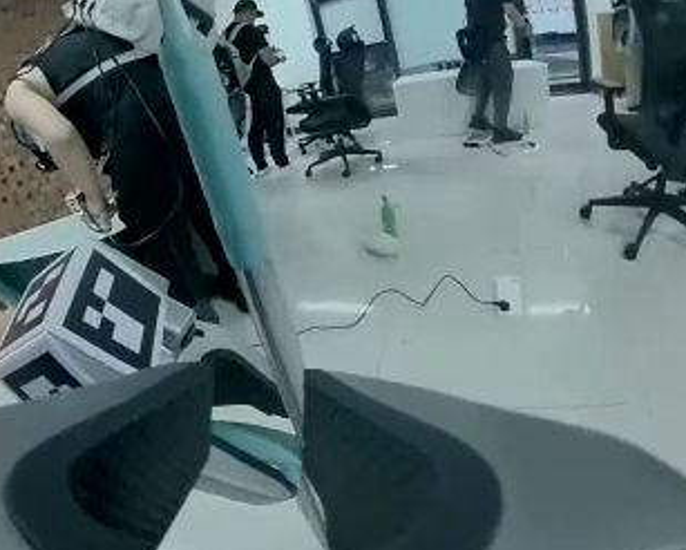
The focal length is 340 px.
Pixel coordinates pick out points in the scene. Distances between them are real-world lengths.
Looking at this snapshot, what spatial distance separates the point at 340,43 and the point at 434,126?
1234 mm

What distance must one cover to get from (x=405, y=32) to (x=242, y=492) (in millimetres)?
4781

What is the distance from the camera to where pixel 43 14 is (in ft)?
4.784

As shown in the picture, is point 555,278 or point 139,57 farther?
point 555,278

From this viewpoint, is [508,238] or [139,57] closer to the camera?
[139,57]

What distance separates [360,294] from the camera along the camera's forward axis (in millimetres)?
1461

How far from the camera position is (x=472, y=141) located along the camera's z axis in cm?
283.1

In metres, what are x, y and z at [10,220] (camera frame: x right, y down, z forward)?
(-2.286, -0.279, 1.632)

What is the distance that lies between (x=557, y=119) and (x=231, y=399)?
3789 millimetres

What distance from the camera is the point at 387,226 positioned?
5.694 feet

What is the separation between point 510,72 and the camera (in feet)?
8.199

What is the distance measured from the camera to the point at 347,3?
139.18 inches

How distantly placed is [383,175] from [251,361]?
96.34 inches

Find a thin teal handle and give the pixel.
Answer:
(222,171)

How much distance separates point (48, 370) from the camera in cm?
11.3

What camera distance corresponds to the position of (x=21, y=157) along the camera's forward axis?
5.331 ft

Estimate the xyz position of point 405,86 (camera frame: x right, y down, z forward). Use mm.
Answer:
(673, -1765, 2989)

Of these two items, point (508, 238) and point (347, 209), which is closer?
point (508, 238)
